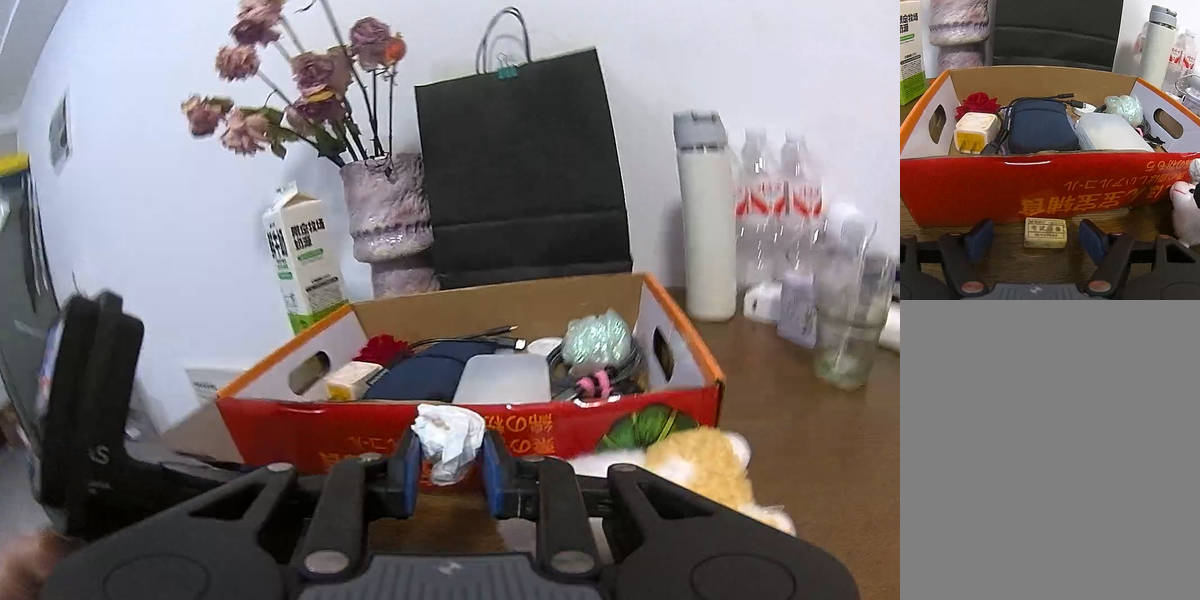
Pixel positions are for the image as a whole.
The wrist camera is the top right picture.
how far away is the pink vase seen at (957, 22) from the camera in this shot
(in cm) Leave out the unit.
33.7
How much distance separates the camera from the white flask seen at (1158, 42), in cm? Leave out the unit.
38.0
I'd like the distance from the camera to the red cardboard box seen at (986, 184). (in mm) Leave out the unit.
129
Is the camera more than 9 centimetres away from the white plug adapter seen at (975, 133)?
yes
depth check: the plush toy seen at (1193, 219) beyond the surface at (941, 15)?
no
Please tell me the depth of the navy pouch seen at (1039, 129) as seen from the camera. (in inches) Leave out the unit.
8.6
